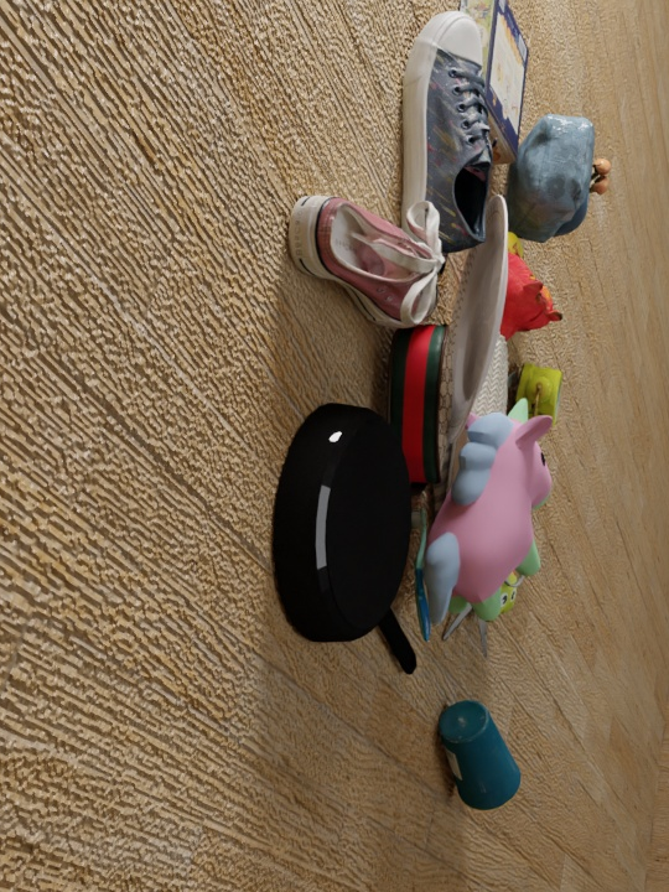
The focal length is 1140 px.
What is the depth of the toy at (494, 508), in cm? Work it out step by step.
Opposite edges: (486, 414), (453, 629)
Actual span across the view ≈ 21.6 cm
Span in pixels = √((486 - 453)² + (629 - 414)²) = 218 px
Distance from the camera = focal length · actual span / span in pixels = 1140 · 21.6 / 218 = 113.0 cm
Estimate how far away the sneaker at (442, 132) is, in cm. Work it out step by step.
Opposite edges: (446, 12), (446, 252)
Actual span across the view ≈ 22.9 cm
Span in pixels = 252 - 12 = 240 px
Distance from the camera = focal length · actual span / span in pixels = 1140 · 22.9 / 240 = 108.8 cm
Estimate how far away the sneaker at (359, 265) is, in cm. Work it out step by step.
Opposite edges: (292, 257), (445, 258)
Actual span across the view ≈ 13.0 cm
Span in pixels = √((445 - 292)² + (258 - 257)²) = 153 px
Distance from the camera = focal length · actual span / span in pixels = 1140 · 13.0 / 153 = 96.9 cm
